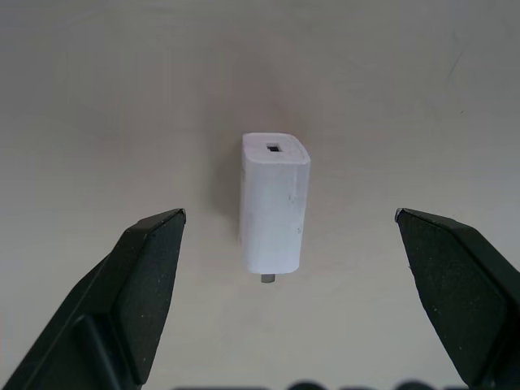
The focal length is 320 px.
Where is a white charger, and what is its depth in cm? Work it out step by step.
Location: (274, 201)
Endpoints: (240, 206), (305, 208)
Span in pixels = sqrt((305 - 240)^2 + (208 - 206)^2) = 65 px
True span ≈ 2.6 cm
Distance = focal length * true span / span in pixels = 320 * 2.6 / 65 = 12.8 cm
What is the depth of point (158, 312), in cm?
7.7
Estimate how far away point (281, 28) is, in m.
0.12
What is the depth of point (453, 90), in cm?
14.5
